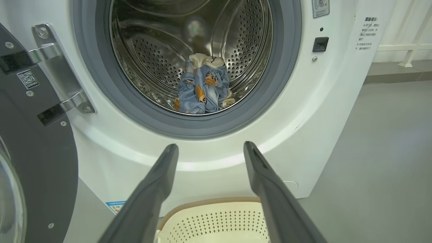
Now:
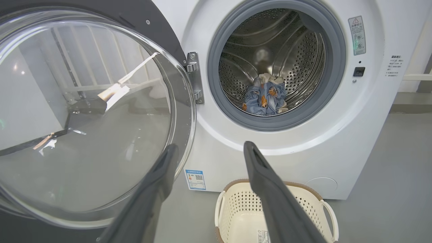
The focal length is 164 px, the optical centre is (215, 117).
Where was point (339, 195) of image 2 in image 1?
[301, 194]
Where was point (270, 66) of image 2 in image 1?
[208, 44]
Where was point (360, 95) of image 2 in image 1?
[321, 77]
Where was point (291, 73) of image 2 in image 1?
[236, 52]
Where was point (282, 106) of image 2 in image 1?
[226, 96]
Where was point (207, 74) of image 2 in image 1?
[83, 61]
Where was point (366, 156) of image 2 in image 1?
[327, 150]
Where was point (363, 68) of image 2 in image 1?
[326, 39]
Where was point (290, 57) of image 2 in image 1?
[231, 30]
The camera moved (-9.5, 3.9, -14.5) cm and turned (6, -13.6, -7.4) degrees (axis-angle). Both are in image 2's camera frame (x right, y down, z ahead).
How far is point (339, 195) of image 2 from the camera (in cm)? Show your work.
Match in image 1: (301, 194)
Lens distortion: too large to triangulate
Depth ~ 51.3 cm
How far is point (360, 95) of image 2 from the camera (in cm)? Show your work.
Match in image 1: (321, 77)
Lens distortion: too large to triangulate
Depth ~ 37.0 cm
